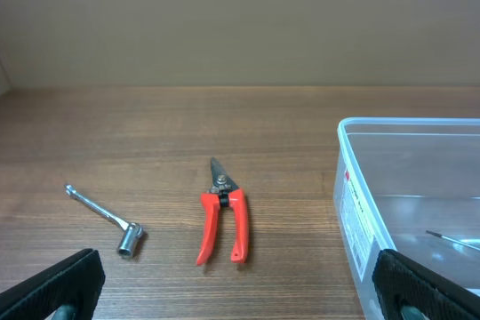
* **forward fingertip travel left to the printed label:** 11.1 cm
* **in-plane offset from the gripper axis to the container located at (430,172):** 20.6 cm to the right, then 7.6 cm down
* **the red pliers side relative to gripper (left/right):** left
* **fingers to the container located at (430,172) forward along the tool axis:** 20.4 cm
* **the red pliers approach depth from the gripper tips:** 21.5 cm
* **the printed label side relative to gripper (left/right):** right
